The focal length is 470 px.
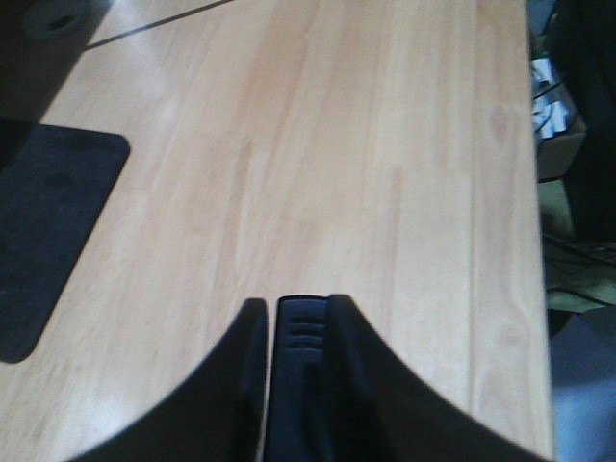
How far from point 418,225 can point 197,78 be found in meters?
0.23

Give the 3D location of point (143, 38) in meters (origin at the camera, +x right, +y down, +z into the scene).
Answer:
(-0.140, -0.160, 0.444)

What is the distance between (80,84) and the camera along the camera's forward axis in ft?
1.37

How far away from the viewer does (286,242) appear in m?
0.32

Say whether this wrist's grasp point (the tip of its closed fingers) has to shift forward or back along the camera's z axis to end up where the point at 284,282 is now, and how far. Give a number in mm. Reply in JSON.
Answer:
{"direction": "forward", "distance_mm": 181}

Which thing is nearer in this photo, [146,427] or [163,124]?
[146,427]

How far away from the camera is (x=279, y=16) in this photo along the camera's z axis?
440mm

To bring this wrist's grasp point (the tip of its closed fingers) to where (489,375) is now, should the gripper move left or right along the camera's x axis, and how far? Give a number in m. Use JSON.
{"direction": "right", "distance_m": 0.108}

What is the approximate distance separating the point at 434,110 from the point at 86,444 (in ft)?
1.05

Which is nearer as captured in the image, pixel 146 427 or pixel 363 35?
pixel 146 427

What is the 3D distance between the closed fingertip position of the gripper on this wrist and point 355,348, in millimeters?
34

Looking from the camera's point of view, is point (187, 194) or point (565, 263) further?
point (565, 263)

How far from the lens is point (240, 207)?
1.091ft

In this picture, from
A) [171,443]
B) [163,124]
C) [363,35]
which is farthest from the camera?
[363,35]

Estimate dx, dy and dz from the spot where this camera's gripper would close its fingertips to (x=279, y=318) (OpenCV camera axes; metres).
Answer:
(-0.007, 0.016, 0.080)

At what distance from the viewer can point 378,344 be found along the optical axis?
0.09 metres

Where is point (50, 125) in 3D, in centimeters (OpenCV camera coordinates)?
(-19.6, -6.8, 38.6)

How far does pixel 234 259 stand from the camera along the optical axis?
12.30 inches

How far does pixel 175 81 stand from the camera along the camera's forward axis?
1.341 ft

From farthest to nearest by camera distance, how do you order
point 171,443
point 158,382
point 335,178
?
point 335,178, point 158,382, point 171,443

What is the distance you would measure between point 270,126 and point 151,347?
0.601 ft

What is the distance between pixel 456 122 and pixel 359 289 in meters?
0.15

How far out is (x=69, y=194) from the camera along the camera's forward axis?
34.9 cm

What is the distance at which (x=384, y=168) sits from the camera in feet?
1.12

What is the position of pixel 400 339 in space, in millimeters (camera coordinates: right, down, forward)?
(62, 76, 278)

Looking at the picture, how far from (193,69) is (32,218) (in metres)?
0.18

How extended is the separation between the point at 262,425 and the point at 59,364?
248mm
